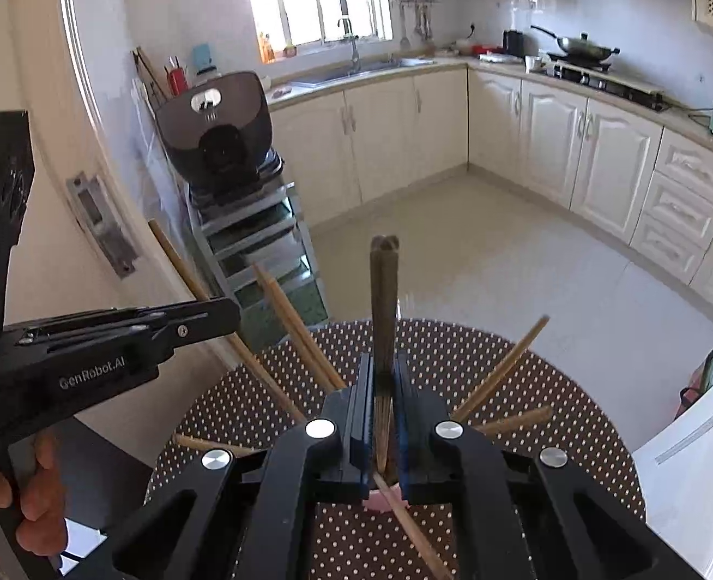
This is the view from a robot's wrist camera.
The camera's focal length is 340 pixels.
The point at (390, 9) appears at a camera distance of 1.65 metres.
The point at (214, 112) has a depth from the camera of 0.61 metres.
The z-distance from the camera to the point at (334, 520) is 0.26 metres.
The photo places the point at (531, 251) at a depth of 1.44 metres.
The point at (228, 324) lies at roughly 0.15 metres from the camera.
